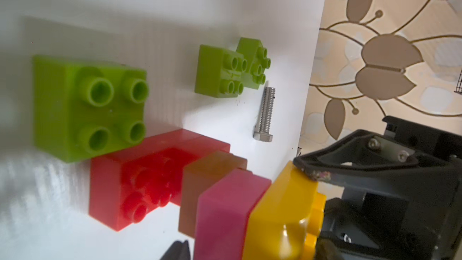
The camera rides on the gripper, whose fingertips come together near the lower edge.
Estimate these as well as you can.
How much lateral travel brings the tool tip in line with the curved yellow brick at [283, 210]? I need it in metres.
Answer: 0.011 m to the right
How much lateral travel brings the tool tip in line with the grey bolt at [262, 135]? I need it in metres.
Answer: 0.011 m to the right
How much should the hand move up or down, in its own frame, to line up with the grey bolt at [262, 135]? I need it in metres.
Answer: 0.058 m down
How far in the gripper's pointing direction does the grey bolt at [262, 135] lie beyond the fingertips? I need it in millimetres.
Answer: About 188 mm
